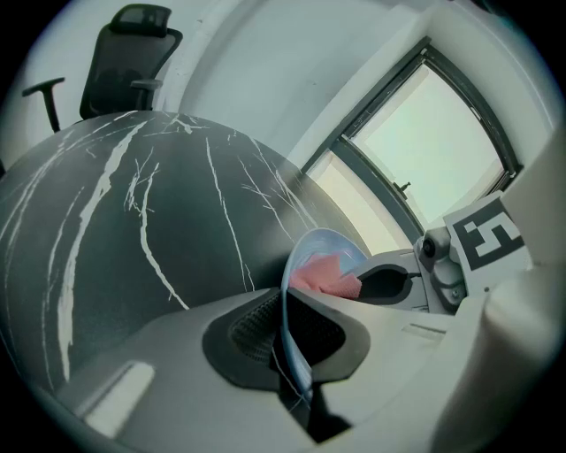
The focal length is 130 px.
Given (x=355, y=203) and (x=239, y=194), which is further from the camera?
(x=355, y=203)

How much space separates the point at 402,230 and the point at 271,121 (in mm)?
833

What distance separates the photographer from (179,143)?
17.5 centimetres

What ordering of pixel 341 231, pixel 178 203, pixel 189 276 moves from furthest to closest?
pixel 341 231 → pixel 178 203 → pixel 189 276

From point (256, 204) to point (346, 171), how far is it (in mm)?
667

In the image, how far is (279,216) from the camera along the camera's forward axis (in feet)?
0.695

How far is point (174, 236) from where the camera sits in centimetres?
10.0

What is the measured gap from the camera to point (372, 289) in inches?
4.56

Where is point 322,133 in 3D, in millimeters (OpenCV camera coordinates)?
(175, -384, 490)

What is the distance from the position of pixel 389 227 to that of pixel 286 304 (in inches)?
32.88

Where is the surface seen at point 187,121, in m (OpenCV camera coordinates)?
(-0.227, -0.248, 0.237)

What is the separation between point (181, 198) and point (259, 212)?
10.1cm

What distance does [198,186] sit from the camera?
15.0 centimetres

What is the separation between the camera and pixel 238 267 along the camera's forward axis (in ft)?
0.395

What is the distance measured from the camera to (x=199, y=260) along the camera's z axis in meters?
0.102

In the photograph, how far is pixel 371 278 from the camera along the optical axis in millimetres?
116

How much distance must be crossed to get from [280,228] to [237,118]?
0.606 m

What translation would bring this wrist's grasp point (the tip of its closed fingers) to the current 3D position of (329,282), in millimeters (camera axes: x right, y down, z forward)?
(44, 11, 22)

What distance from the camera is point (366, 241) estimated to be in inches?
29.72

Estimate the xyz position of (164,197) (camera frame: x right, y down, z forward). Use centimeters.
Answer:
(-12.2, -2.7, 11.3)

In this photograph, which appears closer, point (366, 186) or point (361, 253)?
point (361, 253)

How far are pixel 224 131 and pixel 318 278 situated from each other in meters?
0.415

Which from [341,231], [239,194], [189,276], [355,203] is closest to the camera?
[189,276]

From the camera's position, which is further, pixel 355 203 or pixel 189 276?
pixel 355 203

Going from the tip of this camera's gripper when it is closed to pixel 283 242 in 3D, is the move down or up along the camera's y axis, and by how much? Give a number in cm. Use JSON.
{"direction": "up", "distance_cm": 2.7}

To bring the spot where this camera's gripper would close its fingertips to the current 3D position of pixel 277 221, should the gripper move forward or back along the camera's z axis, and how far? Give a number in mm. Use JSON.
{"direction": "forward", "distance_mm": 89}

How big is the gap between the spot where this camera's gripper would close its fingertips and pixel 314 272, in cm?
3.7
